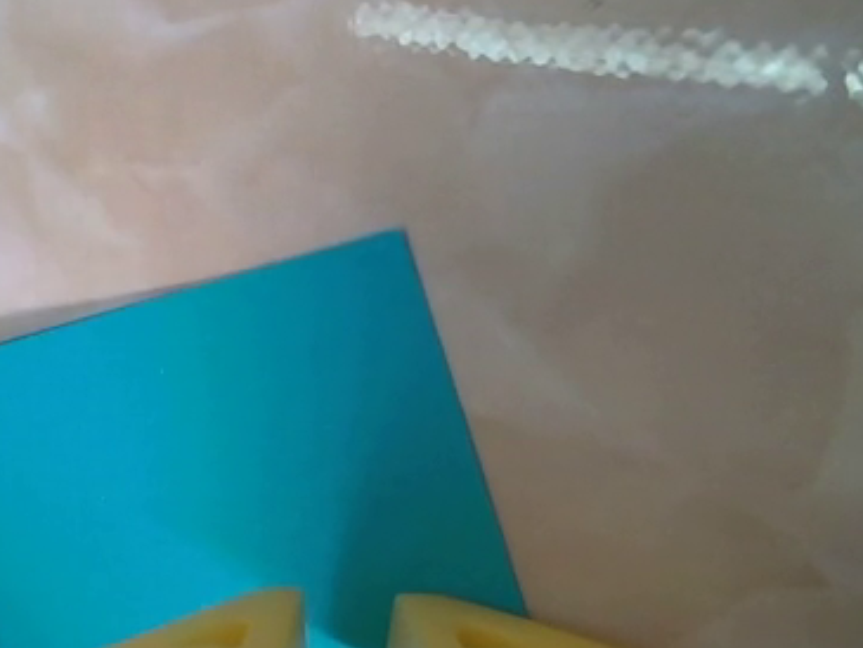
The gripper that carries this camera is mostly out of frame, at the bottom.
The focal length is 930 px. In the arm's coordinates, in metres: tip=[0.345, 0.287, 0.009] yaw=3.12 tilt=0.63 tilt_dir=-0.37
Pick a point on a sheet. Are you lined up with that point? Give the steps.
Sheet: pixel (187, 459)
Spot straight below the gripper: (370, 620)
Gap right in the image ≈ -0.024 m
Gap up in the image ≈ 0.011 m
Image right, in the arm's axes = (cos(yaw), sin(yaw)) = (cos(3.12), sin(3.12)) = (-1.000, 0.022)
Image up, in the arm's axes = (-sin(yaw), cos(yaw)) = (-0.022, -1.000)
Move = gap right · image right + gap up · image up = -0.024 · (-1.000, 0.022) + 0.011 · (-0.022, -1.000) = (0.024, -0.012) m
New position = tip + move = (0.345, 0.287) + (0.024, -0.012) = (0.369, 0.275) m
Length of the move = √(0.024² + (-0.012)²) = 0.027 m
Lined up (within 0.02 m)? 0.027 ≥ 0.02, so no
